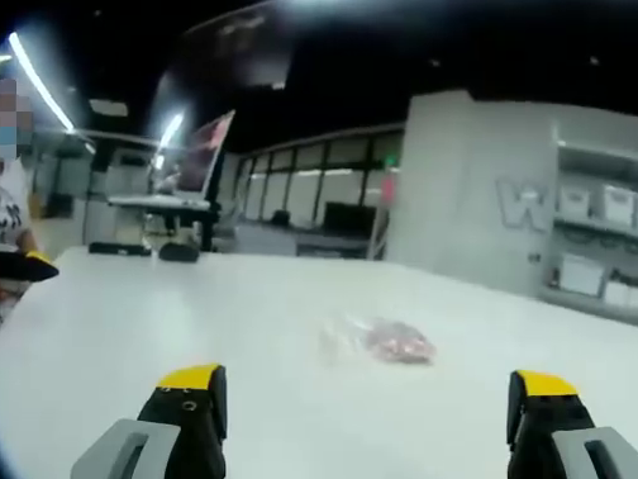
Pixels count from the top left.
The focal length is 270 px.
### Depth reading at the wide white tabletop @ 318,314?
The wide white tabletop @ 318,314 sits about 15.6 in away.

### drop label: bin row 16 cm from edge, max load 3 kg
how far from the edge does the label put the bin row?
16 cm

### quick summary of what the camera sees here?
A gripper's two yellow-tipped fingers face a white table with a small clear and reddish item on it, in a room with shelves on the right and a monitor on the left.

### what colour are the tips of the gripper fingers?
yellow and black

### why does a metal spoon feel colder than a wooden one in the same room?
Metal conducts heat away from your hand faster than wood does.

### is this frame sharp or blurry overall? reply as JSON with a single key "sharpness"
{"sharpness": "blurry"}

